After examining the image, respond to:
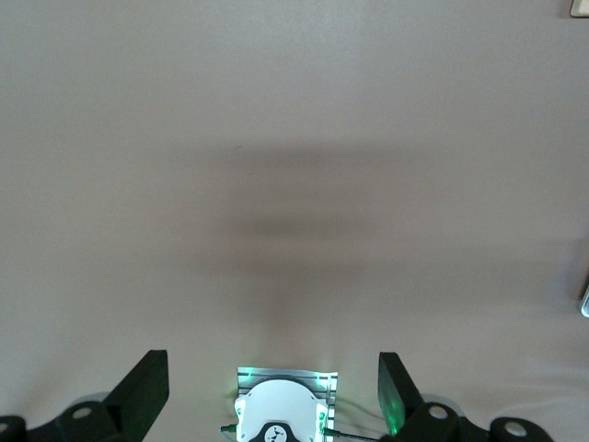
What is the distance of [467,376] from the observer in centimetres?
67.7

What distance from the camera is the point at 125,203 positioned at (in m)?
0.563

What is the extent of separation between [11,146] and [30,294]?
0.896 ft

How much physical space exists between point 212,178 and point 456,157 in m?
0.359

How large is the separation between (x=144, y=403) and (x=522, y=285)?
2.083 feet

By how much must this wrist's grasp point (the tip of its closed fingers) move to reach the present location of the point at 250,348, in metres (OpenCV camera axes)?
(-0.078, 0.171, 0.508)

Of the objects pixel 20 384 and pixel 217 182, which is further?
pixel 20 384

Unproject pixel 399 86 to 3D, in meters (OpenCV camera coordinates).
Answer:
(0.137, -0.186, 0.475)

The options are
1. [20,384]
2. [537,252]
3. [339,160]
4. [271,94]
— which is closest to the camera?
[271,94]

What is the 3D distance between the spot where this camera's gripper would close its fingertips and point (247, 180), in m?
0.401

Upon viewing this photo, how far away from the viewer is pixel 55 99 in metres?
0.502

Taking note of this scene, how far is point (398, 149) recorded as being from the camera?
510mm

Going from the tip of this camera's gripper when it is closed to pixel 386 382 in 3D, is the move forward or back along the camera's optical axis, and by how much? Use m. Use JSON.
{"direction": "back", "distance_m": 0.028}

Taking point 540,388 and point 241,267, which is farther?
point 540,388

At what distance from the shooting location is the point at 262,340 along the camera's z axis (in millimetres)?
662

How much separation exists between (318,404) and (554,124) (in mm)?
622

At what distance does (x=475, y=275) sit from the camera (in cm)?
58.7

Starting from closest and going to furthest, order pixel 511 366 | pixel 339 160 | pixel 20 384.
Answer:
pixel 339 160, pixel 511 366, pixel 20 384

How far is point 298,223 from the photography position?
0.563 m

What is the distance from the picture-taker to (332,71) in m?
0.472

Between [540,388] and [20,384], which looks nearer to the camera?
[540,388]

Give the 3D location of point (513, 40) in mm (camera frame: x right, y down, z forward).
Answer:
(273, -234, 447)

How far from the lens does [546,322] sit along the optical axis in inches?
24.40

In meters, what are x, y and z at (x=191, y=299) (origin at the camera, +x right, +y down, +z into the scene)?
(-0.187, 0.133, 0.632)

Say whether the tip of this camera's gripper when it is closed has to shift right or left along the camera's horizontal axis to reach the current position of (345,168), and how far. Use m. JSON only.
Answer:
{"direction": "right", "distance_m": 0.081}

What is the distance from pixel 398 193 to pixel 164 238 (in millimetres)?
381

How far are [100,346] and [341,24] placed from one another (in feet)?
2.296
